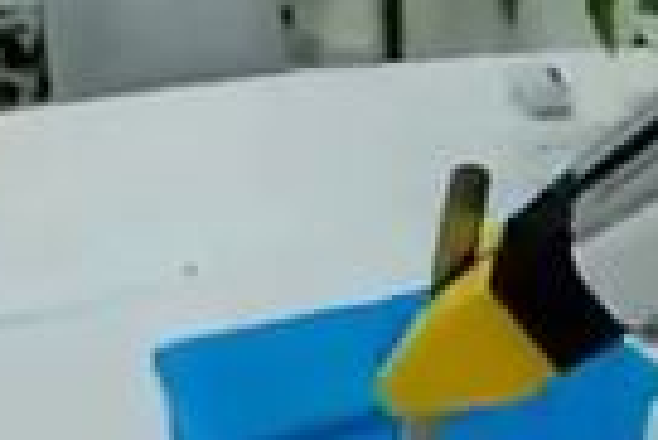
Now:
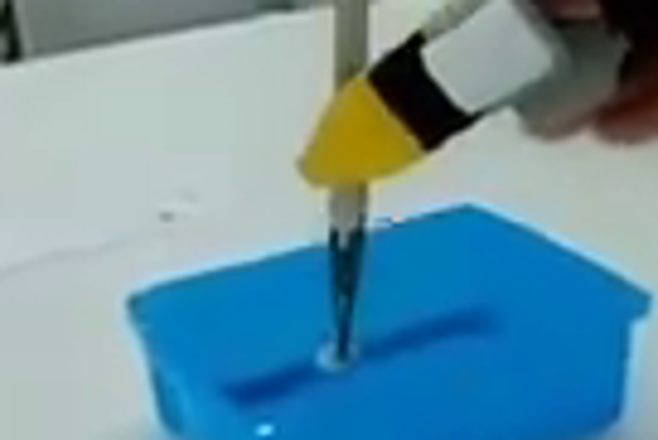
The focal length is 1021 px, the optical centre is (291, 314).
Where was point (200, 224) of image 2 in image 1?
[223, 280]
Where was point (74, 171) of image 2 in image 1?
[100, 218]
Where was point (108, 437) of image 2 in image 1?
out of view
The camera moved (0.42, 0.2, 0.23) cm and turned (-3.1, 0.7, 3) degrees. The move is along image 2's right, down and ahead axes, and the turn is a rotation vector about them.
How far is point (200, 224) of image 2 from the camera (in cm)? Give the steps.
Same point in image 1: (223, 280)
Lens distortion: small
Corrected for the turn = (223, 280) rotated by (3.1, -0.7, -3) degrees = (207, 228)
Parallax in x = 207 − 200 = 7 px, too small to triangulate
Depth ≈ 59.8 cm
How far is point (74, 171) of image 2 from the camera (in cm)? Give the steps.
Same point in image 1: (100, 218)
Lens distortion: small
Corrected for the turn = (100, 218) rotated by (3.1, -0.7, -3) degrees = (80, 172)
Parallax in x = 80 − 74 = 6 px, too small to triangulate
Depth ≈ 71.2 cm
